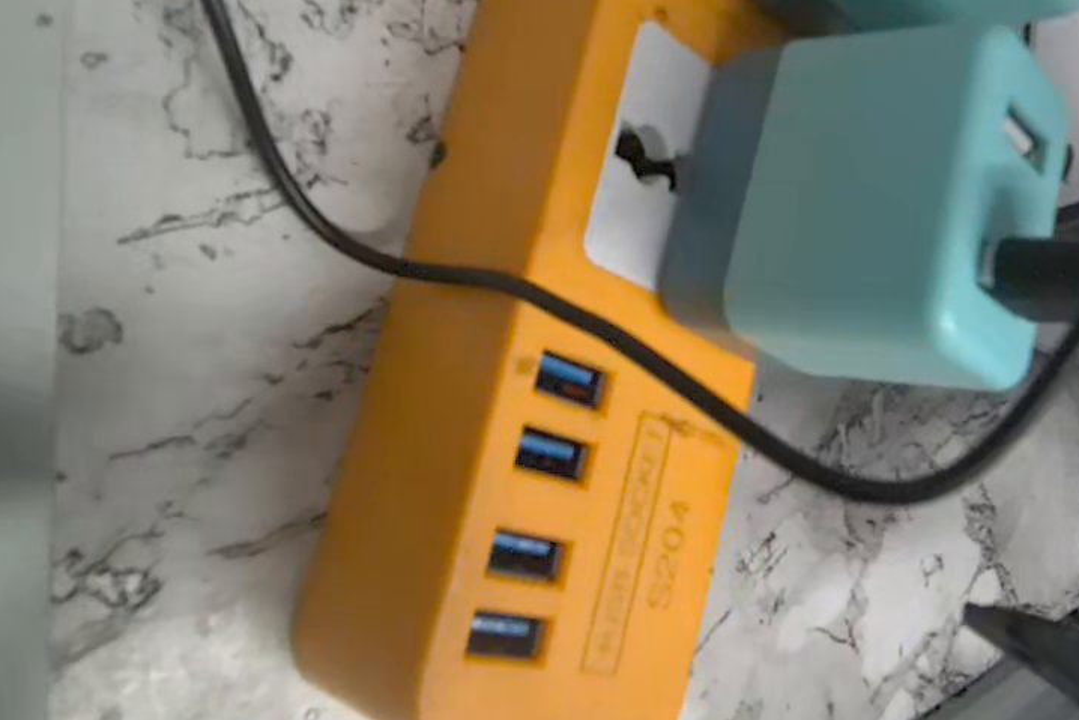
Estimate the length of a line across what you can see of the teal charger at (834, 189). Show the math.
Actual span ~ 5.0 cm
Edges: (677, 167), (1054, 222)
Span in the image = sqrt((1054 - 677)**2 + (222 - 167)**2) = 381 px
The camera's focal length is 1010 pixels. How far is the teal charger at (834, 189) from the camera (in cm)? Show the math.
Distance from the camera = focal length * actual span / span in the image = 1010 * 5.0 / 381 = 13.3 cm
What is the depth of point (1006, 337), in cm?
12.2
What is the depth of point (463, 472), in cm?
12.3
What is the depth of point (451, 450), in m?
0.126
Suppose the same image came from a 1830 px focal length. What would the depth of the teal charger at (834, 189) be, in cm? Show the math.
Distance from the camera = focal length * actual span / span in the image = 1830 * 5.0 / 381 = 24.0 cm
